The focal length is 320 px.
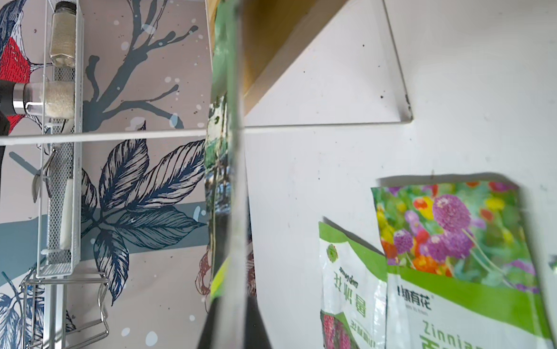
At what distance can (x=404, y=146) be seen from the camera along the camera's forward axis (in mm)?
290

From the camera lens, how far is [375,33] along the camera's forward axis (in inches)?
11.99

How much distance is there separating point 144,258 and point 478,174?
59.0cm

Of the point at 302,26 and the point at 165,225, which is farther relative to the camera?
the point at 165,225

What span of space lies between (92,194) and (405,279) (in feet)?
1.85

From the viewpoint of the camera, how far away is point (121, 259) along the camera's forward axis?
621 millimetres

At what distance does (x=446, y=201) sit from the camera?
249 millimetres

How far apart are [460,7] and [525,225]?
0.448ft

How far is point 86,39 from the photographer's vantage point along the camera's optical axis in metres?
0.60

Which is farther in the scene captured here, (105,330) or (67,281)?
(105,330)

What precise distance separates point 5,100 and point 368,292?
0.57m

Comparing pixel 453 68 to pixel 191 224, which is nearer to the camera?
pixel 453 68

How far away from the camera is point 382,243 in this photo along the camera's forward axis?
31.3 centimetres

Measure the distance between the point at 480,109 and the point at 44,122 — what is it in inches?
23.36

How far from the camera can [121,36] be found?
62.9 cm

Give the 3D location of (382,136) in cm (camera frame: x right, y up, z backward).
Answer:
(9.3, 3.5, -31.2)

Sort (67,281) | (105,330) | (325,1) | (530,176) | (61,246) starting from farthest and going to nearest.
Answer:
(105,330) > (67,281) > (61,246) > (530,176) > (325,1)

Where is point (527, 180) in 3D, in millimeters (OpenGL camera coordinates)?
(143, -1, -214)

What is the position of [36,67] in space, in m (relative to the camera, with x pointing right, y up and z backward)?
(-0.486, 0.198, -0.557)

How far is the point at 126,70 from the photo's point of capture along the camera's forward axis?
0.63 meters

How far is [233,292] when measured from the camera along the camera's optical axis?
0.253ft

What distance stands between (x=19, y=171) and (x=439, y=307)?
0.67 m

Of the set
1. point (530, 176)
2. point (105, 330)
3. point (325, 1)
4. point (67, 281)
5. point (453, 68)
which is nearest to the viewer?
point (325, 1)
